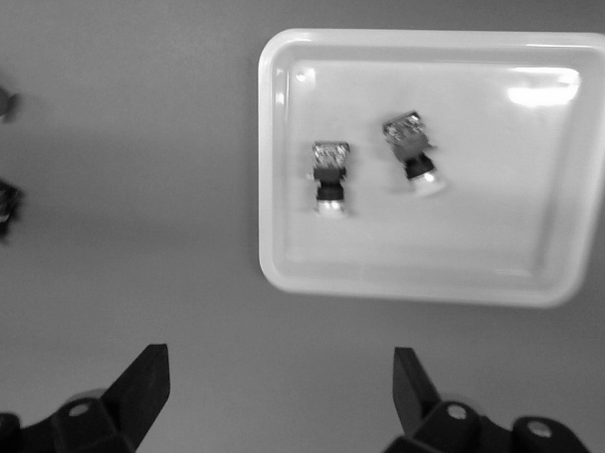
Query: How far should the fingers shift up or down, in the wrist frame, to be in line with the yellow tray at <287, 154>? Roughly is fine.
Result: 4 inches up
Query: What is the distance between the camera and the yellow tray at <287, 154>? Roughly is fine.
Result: 16 inches
